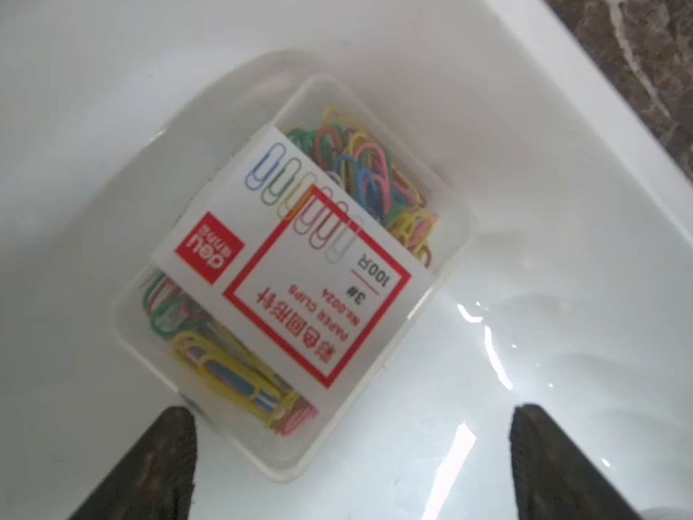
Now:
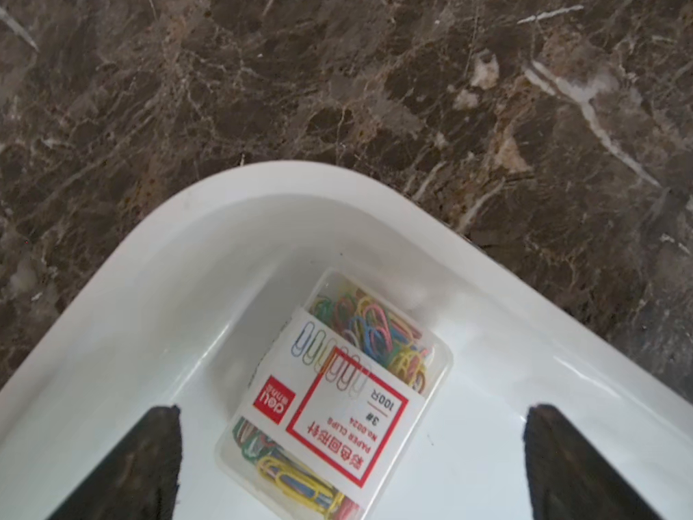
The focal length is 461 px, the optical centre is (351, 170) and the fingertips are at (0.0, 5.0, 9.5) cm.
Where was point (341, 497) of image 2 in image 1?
[293, 399]
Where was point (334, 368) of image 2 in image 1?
[309, 216]
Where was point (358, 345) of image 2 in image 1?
[346, 190]
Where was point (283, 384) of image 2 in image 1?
[227, 227]
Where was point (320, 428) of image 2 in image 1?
[276, 298]
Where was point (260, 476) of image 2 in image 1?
[174, 359]
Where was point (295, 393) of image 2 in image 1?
[244, 242]
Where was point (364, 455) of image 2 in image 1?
[337, 343]
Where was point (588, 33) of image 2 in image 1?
out of view
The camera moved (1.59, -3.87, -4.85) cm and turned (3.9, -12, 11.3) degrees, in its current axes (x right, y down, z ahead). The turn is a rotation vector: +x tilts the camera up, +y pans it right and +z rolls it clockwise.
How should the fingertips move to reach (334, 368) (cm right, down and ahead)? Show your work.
In image 1: (309, 216)
Lens distortion: small, but non-square pixels can throw off triangulation
Depth by eye ≈ 14.9 cm
Right of the camera ≈ -0.5 cm
Down from the camera ≈ 6.0 cm
Offset = (right, down, depth) - fingertips = (-0.5, 6.0, 14.9) - (0.0, 5.0, 9.5) = (-0.5, 1.0, 5.4) cm
Between the fingers? no
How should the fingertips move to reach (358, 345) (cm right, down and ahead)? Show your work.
In image 1: (346, 190)
Lens distortion: small, but non-square pixels can throw off triangulation
Depth by eye ≈ 15.1 cm
Right of the camera ≈ 0.2 cm
Down from the camera ≈ 5.4 cm
Offset = (right, down, depth) - fingertips = (0.2, 5.4, 15.1) - (0.0, 5.0, 9.5) = (0.2, 0.4, 5.6) cm
Between the fingers? no
